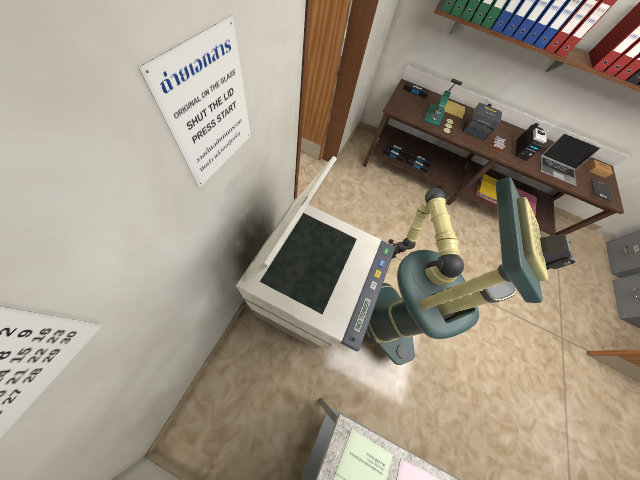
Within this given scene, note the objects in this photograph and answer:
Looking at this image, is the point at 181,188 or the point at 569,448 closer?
the point at 181,188

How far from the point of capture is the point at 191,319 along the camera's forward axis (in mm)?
1162

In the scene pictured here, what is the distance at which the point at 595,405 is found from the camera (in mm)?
1995

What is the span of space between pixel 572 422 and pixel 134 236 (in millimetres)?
3248

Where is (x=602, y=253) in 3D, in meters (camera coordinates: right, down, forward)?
(3.392, 0.162, 2.791)

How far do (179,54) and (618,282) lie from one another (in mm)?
4236

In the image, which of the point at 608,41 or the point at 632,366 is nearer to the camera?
the point at 608,41

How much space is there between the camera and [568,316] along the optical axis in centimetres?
234.5

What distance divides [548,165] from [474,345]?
5.897 ft

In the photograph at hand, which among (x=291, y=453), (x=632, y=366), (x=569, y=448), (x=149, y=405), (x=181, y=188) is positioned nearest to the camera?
(x=181, y=188)

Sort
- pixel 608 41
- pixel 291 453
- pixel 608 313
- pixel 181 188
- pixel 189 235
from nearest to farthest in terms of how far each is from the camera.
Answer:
1. pixel 181 188
2. pixel 189 235
3. pixel 291 453
4. pixel 608 41
5. pixel 608 313

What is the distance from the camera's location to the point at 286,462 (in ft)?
5.11

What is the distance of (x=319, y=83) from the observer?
2.09m

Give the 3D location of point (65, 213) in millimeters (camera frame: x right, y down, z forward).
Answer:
(-488, -51, 446)

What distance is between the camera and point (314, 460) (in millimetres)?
1414

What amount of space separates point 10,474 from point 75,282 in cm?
56.8

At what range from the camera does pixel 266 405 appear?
66.19 inches

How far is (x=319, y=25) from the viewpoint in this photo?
174.5 cm

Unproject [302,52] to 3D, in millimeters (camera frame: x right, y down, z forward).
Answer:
(-74, -790, 979)

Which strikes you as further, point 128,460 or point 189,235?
point 128,460

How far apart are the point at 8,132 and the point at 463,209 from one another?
3.30m

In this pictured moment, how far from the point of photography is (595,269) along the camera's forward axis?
266.6 centimetres

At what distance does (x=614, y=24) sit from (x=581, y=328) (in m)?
2.57
